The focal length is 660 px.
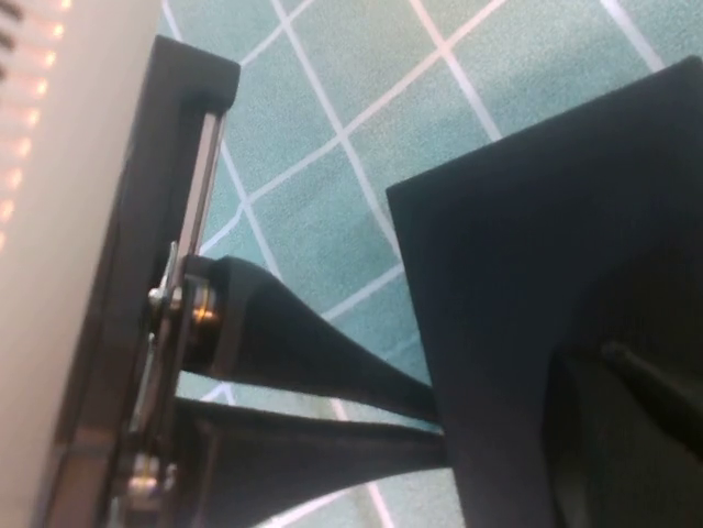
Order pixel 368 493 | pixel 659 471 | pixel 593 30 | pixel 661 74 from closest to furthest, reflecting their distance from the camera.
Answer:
pixel 659 471
pixel 661 74
pixel 593 30
pixel 368 493

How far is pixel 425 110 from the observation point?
0.191 m

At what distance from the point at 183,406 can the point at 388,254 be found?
0.089 meters

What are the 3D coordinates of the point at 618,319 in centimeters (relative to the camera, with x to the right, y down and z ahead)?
(5.2, 0.9, 12.6)

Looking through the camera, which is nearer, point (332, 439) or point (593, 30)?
point (332, 439)

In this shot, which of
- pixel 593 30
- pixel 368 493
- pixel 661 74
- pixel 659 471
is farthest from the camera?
pixel 368 493

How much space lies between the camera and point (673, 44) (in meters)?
0.156

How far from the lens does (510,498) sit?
5.25 inches

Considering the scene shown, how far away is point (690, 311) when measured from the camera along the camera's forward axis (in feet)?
0.392

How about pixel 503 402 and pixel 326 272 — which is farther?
pixel 326 272

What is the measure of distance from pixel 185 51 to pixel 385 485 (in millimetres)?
124

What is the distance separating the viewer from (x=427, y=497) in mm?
179

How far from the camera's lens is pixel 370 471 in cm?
13.8

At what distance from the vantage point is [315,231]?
20.7cm

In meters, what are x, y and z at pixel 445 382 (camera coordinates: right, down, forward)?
(0.022, 0.024, 0.143)

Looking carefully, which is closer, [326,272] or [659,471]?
[659,471]

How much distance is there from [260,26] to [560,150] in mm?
134

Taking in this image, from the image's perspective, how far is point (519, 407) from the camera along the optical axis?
0.440ft

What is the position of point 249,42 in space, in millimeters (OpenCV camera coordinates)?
(-32, -80, 232)

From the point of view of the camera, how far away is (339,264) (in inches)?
7.93

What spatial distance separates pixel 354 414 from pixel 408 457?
0.050m

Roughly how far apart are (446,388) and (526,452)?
21mm
